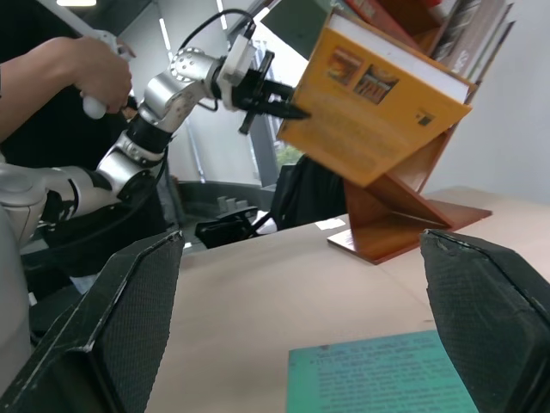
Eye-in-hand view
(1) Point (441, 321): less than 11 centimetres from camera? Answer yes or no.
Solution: yes
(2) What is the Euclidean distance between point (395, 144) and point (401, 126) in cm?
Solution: 3.2 centimetres
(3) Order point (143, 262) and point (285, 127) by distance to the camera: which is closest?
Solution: point (143, 262)
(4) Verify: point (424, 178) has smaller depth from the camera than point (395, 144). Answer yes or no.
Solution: no
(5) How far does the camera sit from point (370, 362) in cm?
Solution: 32.3 centimetres
